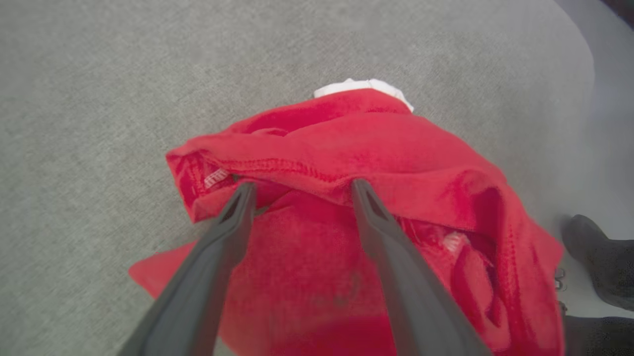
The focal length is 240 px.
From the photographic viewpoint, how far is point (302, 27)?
0.20 meters

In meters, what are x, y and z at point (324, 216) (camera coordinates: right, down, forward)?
(0.004, 0.023, 0.119)

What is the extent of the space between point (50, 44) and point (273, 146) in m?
0.19

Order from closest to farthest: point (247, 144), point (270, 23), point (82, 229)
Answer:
point (247, 144) < point (82, 229) < point (270, 23)

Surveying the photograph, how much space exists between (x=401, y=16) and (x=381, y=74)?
74mm

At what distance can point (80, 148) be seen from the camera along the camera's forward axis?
14.3 centimetres

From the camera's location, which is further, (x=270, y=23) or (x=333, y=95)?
(x=270, y=23)

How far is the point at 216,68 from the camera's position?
0.566ft

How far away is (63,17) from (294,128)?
198 millimetres

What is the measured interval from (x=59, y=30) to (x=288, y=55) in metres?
0.17

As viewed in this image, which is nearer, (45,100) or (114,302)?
(114,302)

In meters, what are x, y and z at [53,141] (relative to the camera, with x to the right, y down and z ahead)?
(-0.161, -0.018, 0.141)

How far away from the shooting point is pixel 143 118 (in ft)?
0.51

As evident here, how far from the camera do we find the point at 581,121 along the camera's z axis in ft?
0.82

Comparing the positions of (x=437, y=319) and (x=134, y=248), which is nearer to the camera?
(x=437, y=319)

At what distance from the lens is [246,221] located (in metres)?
0.09

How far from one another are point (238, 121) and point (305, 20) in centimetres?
11.3

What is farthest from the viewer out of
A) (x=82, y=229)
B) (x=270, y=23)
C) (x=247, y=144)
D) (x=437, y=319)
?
(x=270, y=23)

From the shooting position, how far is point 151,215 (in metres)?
0.14

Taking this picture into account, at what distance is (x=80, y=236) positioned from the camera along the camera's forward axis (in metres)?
0.13

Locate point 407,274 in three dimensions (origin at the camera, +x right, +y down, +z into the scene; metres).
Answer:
(0.024, 0.027, 0.063)

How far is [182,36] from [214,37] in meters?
0.02

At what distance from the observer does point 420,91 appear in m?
0.20
